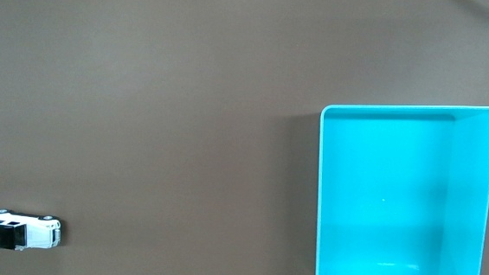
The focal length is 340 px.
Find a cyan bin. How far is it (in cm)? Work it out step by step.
Position in the image: (407, 170)
Edge pixels: (317, 211), (487, 215)
Apparent size = sqrt((487 - 317)^2 + (215 - 211)^2) = 170 px
Physical size ≈ 25.5 cm
Depth = focal length * physical size / apparent size = 340 * 25.5 / 170 = 51.0 cm
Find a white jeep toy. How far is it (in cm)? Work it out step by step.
Position in the image: (23, 231)
Edge pixels: (30, 214), (30, 247)
Apparent size = 247 - 214 = 33 px
Physical size ≈ 5.6 cm
Depth = focal length * physical size / apparent size = 340 * 5.6 / 33 = 57.7 cm
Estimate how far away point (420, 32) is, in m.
0.524
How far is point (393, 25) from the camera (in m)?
0.523
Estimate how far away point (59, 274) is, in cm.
61.2
